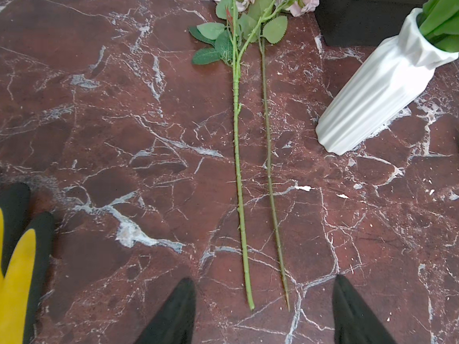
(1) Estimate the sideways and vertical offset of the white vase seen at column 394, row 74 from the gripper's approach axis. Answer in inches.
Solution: 4.7 in right / 1.0 in up
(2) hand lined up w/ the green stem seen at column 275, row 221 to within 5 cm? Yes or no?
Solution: no
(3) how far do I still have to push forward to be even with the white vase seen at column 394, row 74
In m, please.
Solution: 0.174 m
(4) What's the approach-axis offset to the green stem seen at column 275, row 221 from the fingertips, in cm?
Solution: 16.8 cm
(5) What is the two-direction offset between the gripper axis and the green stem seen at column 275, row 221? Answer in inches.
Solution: 0.6 in right / 5.2 in down
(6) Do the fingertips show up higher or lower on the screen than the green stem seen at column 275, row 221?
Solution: lower
